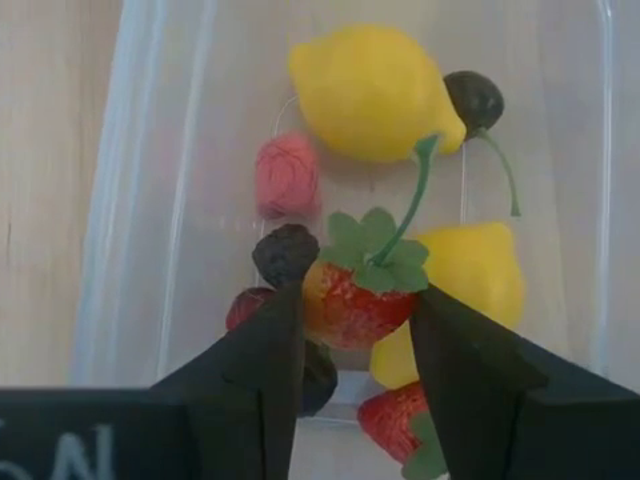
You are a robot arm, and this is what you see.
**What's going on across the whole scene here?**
Seen from above, a clear plastic container sits on a pale surface with yellow lemon-like fruit, dark and reddish berries and a pink berry-like piece inside. Two black gripper fingers reach in from the bottom of the view and hold a strawberry with green leaves and a stem. Another strawberry is partly visible below it.

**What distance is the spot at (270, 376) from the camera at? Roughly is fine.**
around 0.07 meters

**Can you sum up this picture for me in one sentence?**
A dark gripper holds a red strawberry with a green stem above a clear plastic container of assorted fruit, which look artificial.

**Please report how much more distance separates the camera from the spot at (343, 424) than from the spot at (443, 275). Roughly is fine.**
around 0.03 meters

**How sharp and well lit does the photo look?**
Slightly soft and rather dim

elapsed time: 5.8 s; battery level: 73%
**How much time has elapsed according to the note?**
5.8 s

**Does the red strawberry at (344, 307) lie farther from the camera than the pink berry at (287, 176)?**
no

